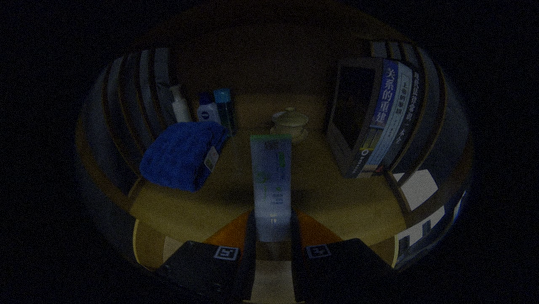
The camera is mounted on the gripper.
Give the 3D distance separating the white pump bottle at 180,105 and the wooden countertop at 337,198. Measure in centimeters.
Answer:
44.8 centimeters
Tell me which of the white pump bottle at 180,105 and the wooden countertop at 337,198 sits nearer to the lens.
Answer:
the wooden countertop
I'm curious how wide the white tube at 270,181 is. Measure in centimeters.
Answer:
3.3 centimeters
